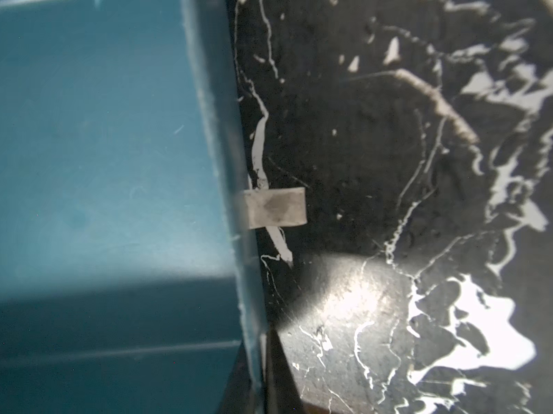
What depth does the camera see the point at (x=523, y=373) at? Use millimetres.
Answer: 95mm or so.
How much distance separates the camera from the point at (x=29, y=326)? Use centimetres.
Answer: Roughly 14.8cm.
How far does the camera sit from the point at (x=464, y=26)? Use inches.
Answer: About 2.9in from the camera.
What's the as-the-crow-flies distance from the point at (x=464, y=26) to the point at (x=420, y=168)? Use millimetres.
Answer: Around 40mm, point to point.
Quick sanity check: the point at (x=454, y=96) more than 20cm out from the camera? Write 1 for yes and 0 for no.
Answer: 0
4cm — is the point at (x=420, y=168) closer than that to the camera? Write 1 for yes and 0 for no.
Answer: 0
